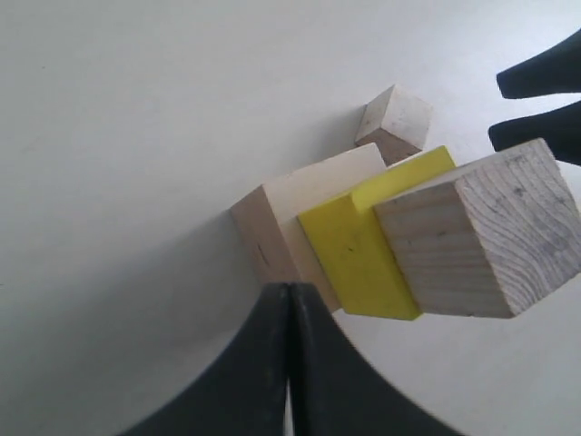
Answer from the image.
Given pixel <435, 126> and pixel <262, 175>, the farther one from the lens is pixel <435, 126>.
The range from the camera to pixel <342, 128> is 36.0 cm.
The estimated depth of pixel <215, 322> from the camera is 29.6 cm.
